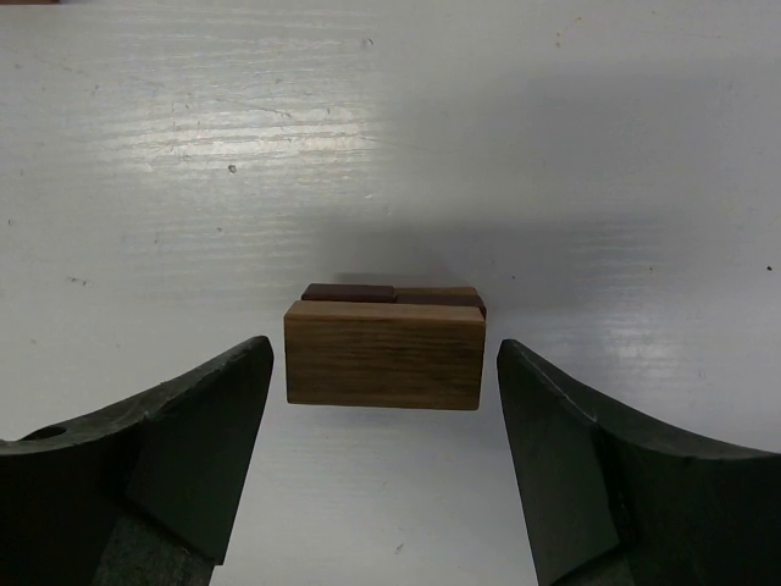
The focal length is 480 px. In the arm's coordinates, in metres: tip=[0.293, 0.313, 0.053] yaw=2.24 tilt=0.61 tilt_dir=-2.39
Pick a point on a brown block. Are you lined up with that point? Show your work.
Brown block: pixel (356, 354)
Spot straight below the gripper: (382, 351)
Offset right in the picture ≈ -0.007 m
Offset up in the picture ≈ 0.001 m
Picture right, in the arm's axes = (cos(yaw), sin(yaw)) = (cos(2.24), sin(2.24)) = (-0.620, 0.784)
Picture up, in the arm's axes = (-sin(yaw), cos(yaw)) = (-0.784, -0.620)
Move = offset right × picture right + offset up × picture up = -0.007 × (-0.620, 0.784) + 0.001 × (-0.784, -0.620) = (0.004, -0.006) m
Target = tip + move = (0.293, 0.313) + (0.004, -0.006) = (0.297, 0.307) m
Distance to move = √(0.004² + (-0.006)²) = 0.007 m
Lined up (within 0.02 m)? 0.007 < 0.02, so yes
